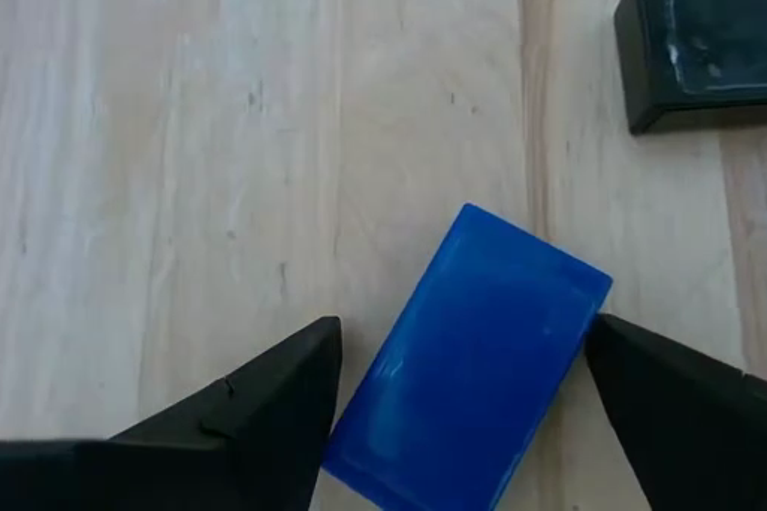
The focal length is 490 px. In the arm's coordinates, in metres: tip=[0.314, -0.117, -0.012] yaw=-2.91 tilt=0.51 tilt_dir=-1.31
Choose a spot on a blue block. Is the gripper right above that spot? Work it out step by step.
Blue block: pixel (443, 414)
Where the gripper would land: (464, 331)
Gap right in the picture ≈ -0.006 m
Gap up in the picture ≈ -0.015 m
Picture right, in the arm's axes = (cos(yaw), sin(yaw)) = (cos(-2.91), sin(-2.91)) = (-0.973, -0.230)
Picture up, in the arm's axes = (-sin(yaw), cos(yaw)) = (0.230, -0.973)
Move = gap right · picture right + gap up · picture up = -0.006 · (-0.973, -0.230) + (-0.015) · (0.230, -0.973) = (0.002, 0.016) m
New position = tip + move = (0.314, -0.117) + (0.002, 0.016) = (0.316, -0.101) m
Length of the move = √(0.002² + 0.016²) = 0.016 m
Lined up (within 0.02 m)? 0.016 < 0.02, so yes
